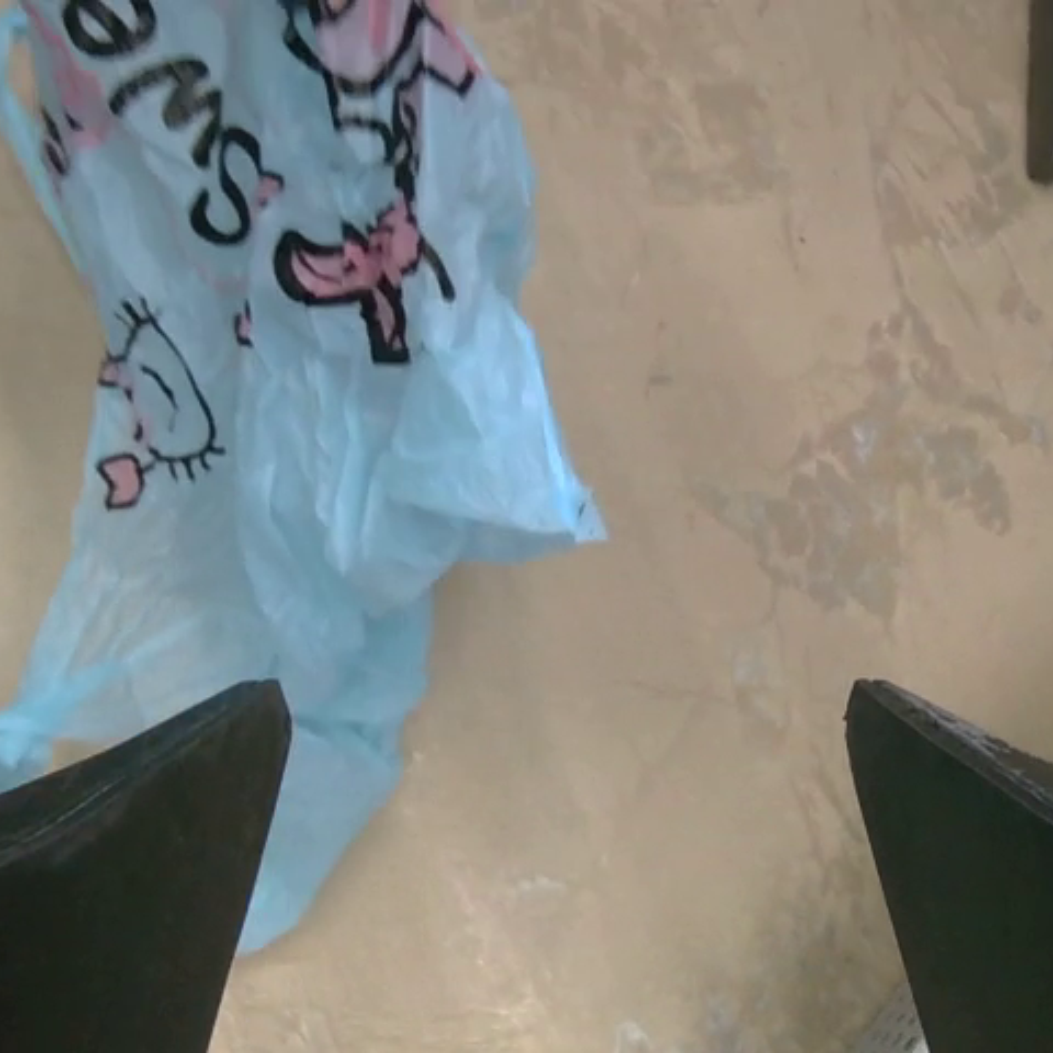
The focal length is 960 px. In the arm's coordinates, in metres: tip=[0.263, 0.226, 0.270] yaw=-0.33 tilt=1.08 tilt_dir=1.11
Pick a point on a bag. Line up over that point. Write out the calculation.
Bag: at (273, 154)
Going straight down, the gripper lands at: (426, 754)
Error right in the image ≈ -0.062 m
Error up in the image ≈ 0.159 m
Image right, in the arm's axes = (cos(yaw), sin(yaw)) = (cos(-0.33), sin(-0.33)) = (0.946, -0.324)
Image up, in the arm's axes = (-sin(yaw), cos(yaw)) = (0.324, 0.946)
Move = error right × image right + error up × image up = -0.062 × (0.946, -0.324) + 0.159 × (0.324, 0.946) = (-0.007, 0.171) m
New position = tip + move = (0.263, 0.226) + (-0.007, 0.171) = (0.256, 0.397) m
Length of the move = √((-0.007)² + 0.171²) = 0.171 m
Lined up already (within 0.02 m)? 0.171 ≥ 0.02, so no
